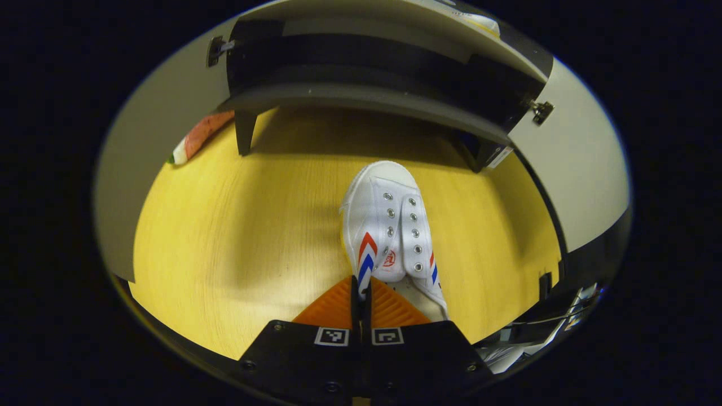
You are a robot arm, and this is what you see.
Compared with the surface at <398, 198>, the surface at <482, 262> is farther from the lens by 0.046 m.
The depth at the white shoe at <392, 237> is 0.150 m.
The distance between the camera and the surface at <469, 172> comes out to 0.317 m.
